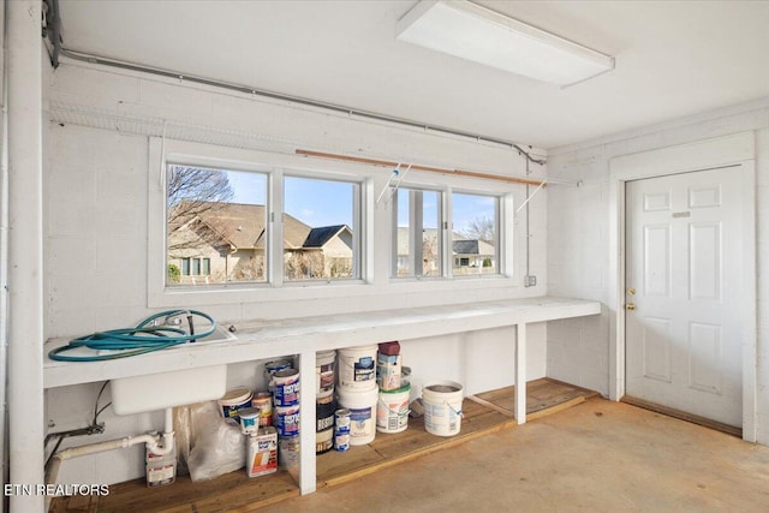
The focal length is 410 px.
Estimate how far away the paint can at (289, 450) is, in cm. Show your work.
Endpoints: (286, 436), (286, 470)
True size: about 21.7 cm
Size in pixels = 470 - 436 = 34 px
Distance = focal length * true size / size in pixels = 410 * 21.7 / 34 = 261.7 cm
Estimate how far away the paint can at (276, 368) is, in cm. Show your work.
Endpoints: (265, 386), (292, 359)
True size: about 26.4 cm
Size in pixels = sqrt((292 - 265)^2 + (386 - 359)^2) = 38 px
Distance = focal length * true size / size in pixels = 410 * 26.4 / 38 = 284.8 cm
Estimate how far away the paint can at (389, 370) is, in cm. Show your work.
Endpoints: (389, 355), (389, 391)
True size: about 27.5 cm
Size in pixels = 391 - 355 = 36 px
Distance = focal length * true size / size in pixels = 410 * 27.5 / 36 = 313.2 cm
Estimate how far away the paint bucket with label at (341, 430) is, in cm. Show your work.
Endpoints: (343, 408), (341, 452)
True size: about 29.8 cm
Size in pixels = sqrt((343 - 341)^2 + (452 - 408)^2) = 44 px
Distance = focal length * true size / size in pixels = 410 * 29.8 / 44 = 277.7 cm
